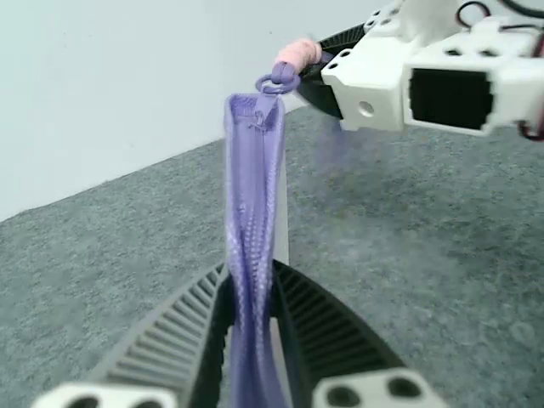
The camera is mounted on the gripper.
range to the spot at (75,23): 42 cm.
line length the spot at (365,175) to the spot at (75,23): 37 cm.
direct distance the spot at (463,313)–the spot at (26,378): 36 cm.
the spot at (463,313) z-depth: 32 cm.
Euclidean the spot at (394,382)–the spot at (483,139): 51 cm.
more distant of the spot at (483,139) / the spot at (26,378): The spot at (483,139).
